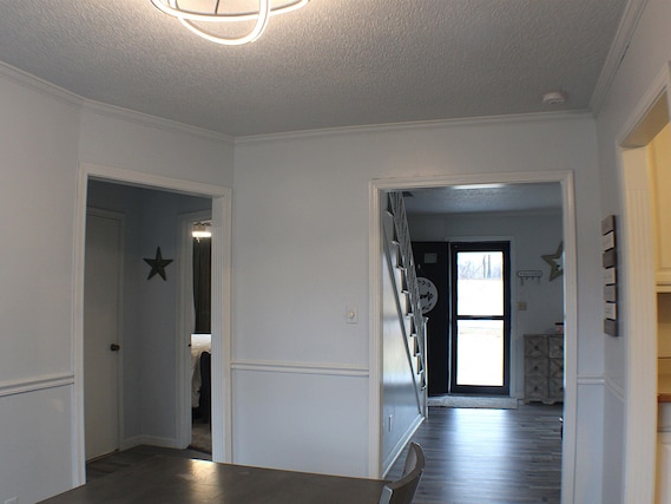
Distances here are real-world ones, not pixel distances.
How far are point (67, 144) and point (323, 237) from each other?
1.64 metres

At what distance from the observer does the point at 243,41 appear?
1892 mm

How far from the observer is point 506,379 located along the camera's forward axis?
25.3ft

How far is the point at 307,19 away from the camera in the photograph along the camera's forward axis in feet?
7.38

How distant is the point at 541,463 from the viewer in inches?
188

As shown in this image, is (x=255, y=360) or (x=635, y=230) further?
(x=255, y=360)

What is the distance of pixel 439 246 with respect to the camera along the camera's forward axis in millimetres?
7867

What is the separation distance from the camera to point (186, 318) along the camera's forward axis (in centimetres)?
495

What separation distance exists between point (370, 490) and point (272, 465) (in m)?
2.19

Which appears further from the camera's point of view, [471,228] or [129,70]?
[471,228]

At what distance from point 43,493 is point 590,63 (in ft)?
11.0

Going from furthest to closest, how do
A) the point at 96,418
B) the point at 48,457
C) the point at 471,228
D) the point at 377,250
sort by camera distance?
the point at 471,228
the point at 96,418
the point at 377,250
the point at 48,457

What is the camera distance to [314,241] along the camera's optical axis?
3916mm

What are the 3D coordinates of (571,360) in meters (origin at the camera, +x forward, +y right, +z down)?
(3.37, 1.35, 0.62)

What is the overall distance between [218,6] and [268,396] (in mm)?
2617

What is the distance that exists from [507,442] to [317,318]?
264cm

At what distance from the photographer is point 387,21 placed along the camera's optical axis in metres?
2.28

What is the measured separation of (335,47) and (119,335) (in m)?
3.32

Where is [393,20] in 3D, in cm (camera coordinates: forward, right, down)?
(227, 22, -89)

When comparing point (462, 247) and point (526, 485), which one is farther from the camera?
point (462, 247)

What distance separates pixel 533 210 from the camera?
7735 mm

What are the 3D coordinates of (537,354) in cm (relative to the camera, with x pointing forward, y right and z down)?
(729, 249, 127)

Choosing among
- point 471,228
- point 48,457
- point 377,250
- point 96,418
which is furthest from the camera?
point 471,228
